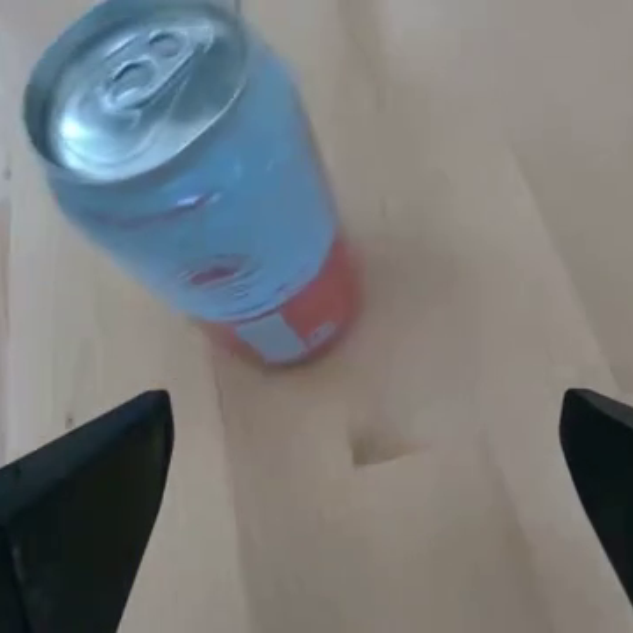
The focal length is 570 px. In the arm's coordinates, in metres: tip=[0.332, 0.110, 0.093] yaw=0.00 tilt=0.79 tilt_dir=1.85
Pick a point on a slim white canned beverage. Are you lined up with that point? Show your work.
Slim white canned beverage: at (167, 123)
Where the gripper would land if it went straight down: (422, 475)
Offset right in the image: about -0.037 m
Offset up in the image: about 0.057 m
Image right, in the arm's axes = (cos(yaw), sin(yaw)) = (cos(0.00), sin(0.00)) = (1.000, 0.000)
Image up, in the arm's axes = (-sin(yaw), cos(yaw)) = (0.000, 1.000)
Move = offset right * image right + offset up * image up = -0.037 * (1.000, 0.000) + 0.057 * (0.000, 1.000) = (-0.037, 0.057) m
New position = tip + move = (0.332, 0.110) + (-0.037, 0.057) = (0.295, 0.167) m
Distance to move = sqrt((-0.037)^2 + 0.057^2) = 0.068 m
Lined up (within 0.02 m)? 0.068 >= 0.02, so no
